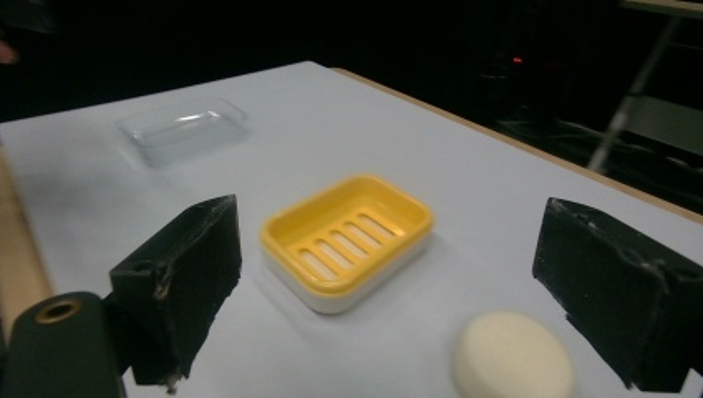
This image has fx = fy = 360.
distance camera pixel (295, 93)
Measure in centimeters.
59.7
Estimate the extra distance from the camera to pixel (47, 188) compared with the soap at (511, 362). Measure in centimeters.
16.8
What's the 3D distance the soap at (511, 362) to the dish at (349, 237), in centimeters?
15.9
